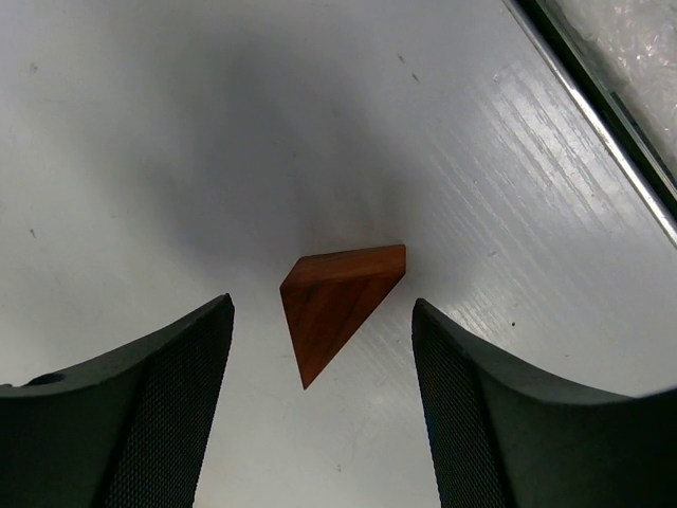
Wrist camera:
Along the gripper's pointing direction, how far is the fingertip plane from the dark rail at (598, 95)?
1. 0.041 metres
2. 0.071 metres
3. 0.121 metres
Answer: 1. 0.041 metres
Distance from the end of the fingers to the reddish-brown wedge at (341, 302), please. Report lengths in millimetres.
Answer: 16 millimetres
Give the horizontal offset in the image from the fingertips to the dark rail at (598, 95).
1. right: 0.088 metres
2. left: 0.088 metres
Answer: 1. right: 0.088 metres
